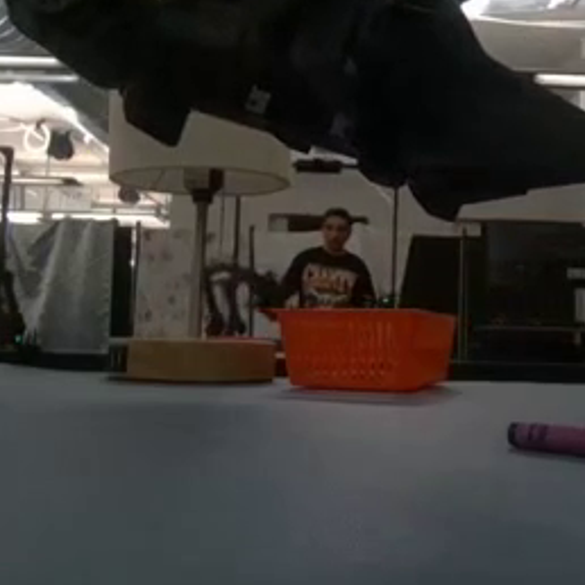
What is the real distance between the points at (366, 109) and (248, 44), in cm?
9.1
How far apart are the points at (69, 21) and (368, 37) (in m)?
0.16
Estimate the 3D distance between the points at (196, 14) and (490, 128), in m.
0.14
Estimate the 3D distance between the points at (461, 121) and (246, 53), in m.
0.10
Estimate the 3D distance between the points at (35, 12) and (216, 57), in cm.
8.3
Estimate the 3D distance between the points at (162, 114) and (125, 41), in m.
0.04
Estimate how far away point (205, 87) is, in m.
0.32
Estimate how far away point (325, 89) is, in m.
0.23
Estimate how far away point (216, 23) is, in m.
0.32
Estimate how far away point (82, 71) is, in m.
0.36
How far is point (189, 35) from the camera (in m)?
0.32
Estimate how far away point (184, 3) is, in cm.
32.6
